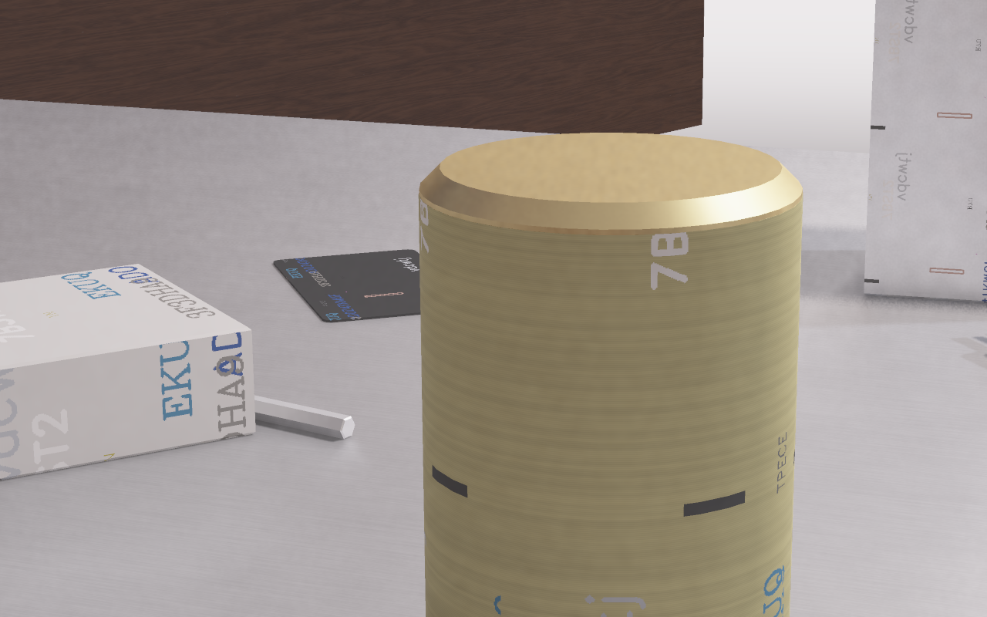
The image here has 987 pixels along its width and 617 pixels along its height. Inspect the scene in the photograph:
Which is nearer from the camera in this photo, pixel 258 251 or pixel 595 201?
pixel 595 201

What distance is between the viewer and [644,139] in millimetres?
440

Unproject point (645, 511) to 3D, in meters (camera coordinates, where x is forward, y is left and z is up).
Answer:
(0.395, -0.028, -0.037)

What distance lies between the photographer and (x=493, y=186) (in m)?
0.397

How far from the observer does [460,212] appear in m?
0.394

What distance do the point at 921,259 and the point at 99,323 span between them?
28.8 cm

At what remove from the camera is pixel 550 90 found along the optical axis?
5575 mm

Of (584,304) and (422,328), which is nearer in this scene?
(584,304)

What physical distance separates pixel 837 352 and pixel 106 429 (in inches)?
9.18

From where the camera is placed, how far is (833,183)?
91.4 centimetres

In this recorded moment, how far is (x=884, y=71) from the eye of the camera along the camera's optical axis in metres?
0.717

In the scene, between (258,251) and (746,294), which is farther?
(258,251)

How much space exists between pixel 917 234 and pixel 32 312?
30.0cm

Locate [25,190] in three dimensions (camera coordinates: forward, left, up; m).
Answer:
(0.912, 0.199, 0.050)

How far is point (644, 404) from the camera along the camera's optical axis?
0.390 m

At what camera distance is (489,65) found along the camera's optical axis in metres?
5.392

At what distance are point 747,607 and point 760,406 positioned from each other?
0.040 meters

